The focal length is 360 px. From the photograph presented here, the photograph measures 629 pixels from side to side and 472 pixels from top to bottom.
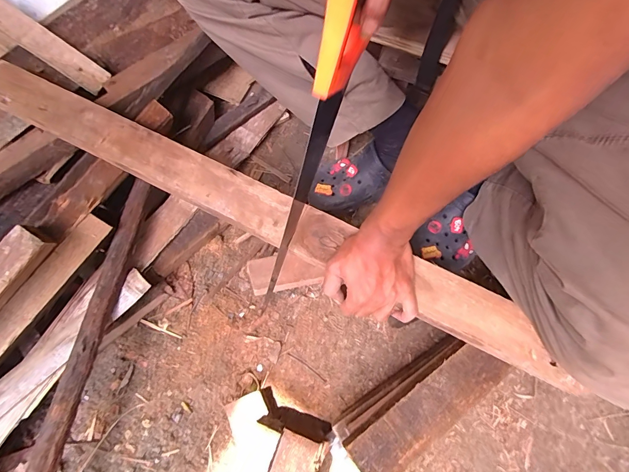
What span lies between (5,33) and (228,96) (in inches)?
14.46

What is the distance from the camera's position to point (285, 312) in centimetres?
64.3

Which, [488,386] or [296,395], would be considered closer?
[488,386]

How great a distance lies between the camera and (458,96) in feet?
0.746

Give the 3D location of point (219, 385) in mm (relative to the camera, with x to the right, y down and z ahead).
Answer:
(-160, 251, 603)

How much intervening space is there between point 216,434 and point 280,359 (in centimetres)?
15.5

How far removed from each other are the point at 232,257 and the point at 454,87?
20.97 inches

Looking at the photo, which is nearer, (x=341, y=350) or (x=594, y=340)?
(x=594, y=340)

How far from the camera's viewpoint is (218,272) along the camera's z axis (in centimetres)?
67.1

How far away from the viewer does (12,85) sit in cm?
52.1

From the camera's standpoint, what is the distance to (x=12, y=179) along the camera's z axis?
54.3cm

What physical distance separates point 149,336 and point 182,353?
66 millimetres

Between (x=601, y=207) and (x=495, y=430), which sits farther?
(x=495, y=430)

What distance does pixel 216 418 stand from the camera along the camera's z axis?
59.4 centimetres

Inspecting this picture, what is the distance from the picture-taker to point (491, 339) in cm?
43.5

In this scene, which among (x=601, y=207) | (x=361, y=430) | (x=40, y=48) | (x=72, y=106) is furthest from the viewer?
(x=40, y=48)

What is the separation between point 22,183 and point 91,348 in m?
0.287

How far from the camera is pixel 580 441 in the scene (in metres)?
0.557

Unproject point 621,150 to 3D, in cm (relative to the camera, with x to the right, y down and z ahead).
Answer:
(23.2, -6.5, 27.9)

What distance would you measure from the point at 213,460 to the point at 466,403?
0.398m

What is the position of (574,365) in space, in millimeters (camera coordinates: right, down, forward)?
(184, 92, 261)

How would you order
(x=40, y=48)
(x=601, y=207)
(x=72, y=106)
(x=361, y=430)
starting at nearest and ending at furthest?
(x=601, y=207) < (x=361, y=430) < (x=72, y=106) < (x=40, y=48)

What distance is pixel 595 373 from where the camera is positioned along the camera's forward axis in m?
0.240
